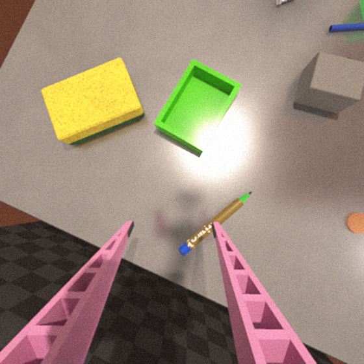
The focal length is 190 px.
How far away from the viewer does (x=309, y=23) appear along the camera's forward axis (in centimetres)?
25.1

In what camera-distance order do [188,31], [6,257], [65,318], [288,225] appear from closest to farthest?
[65,318] < [288,225] < [188,31] < [6,257]

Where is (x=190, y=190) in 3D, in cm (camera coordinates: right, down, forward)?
(1.1, 1.0, 23.9)

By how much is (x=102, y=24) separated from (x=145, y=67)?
0.09 metres

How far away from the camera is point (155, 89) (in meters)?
0.25

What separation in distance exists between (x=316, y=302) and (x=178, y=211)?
7.46 inches

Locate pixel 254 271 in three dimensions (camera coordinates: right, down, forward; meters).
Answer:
(0.085, 0.105, 0.229)

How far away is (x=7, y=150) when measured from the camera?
0.829 feet

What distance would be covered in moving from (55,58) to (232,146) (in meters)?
0.26

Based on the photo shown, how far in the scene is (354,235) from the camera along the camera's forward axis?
0.23 m

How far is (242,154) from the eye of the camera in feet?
0.79

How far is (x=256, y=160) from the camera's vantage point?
0.24 meters

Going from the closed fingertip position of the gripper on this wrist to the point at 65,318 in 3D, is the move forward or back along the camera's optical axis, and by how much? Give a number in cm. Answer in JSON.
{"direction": "back", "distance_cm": 7.2}

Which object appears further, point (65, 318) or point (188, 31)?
point (188, 31)

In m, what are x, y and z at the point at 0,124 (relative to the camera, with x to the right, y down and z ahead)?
(-0.238, -0.076, 0.256)

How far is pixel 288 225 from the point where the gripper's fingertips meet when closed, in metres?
0.15

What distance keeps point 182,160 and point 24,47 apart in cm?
26.4

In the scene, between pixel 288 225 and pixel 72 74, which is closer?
pixel 288 225

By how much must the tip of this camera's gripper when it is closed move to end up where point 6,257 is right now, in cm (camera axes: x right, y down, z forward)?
(-26.6, 8.1, 13.6)

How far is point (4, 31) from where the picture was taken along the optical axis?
38.60 inches

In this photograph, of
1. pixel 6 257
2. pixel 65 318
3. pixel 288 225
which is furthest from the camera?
pixel 6 257

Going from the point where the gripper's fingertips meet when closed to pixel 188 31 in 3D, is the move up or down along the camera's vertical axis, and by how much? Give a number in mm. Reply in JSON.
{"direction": "up", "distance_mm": 234}

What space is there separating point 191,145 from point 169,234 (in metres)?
0.11

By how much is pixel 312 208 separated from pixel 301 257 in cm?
5.8

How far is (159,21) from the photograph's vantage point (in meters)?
0.26

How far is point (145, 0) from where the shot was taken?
10.32 inches

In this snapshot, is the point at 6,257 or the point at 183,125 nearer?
the point at 183,125
